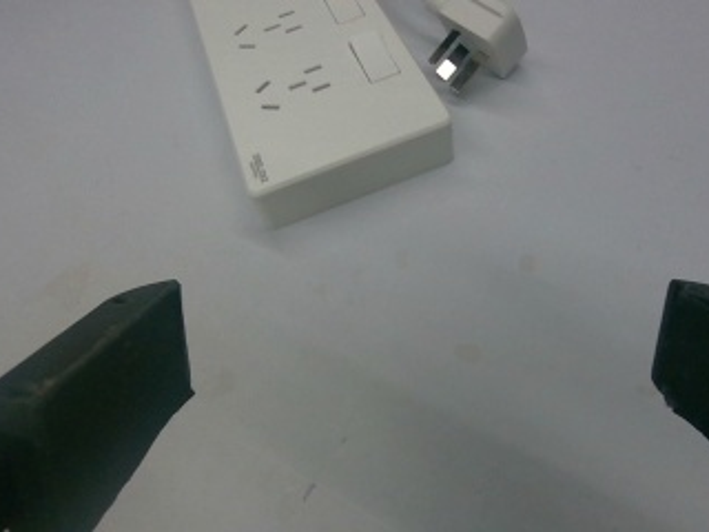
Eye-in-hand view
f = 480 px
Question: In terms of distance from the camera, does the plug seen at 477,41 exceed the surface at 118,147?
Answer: No.

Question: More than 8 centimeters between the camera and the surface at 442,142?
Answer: Yes.

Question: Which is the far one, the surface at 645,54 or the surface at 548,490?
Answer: The surface at 645,54.

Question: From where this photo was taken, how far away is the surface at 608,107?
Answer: Around 20.8 centimeters.

